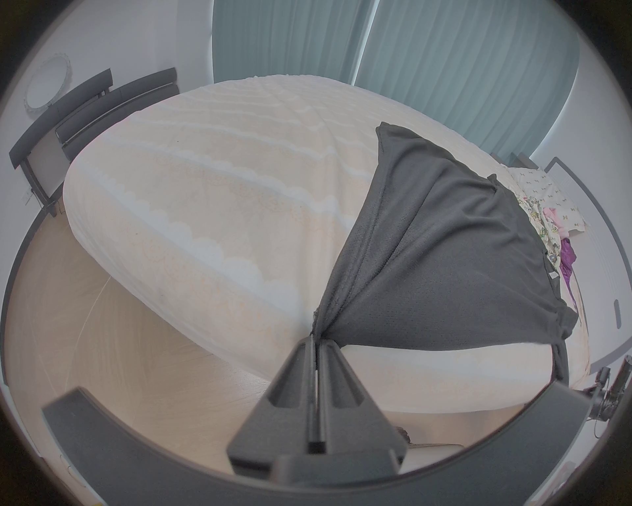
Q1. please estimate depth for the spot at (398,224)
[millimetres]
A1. around 126 mm

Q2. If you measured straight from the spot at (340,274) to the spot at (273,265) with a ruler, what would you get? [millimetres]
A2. around 41 mm

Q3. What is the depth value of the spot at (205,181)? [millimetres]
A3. around 127 mm

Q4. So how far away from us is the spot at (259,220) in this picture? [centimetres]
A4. around 11.5 cm

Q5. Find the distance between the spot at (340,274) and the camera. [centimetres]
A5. around 10.0 cm

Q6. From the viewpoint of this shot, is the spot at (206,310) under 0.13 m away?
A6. yes

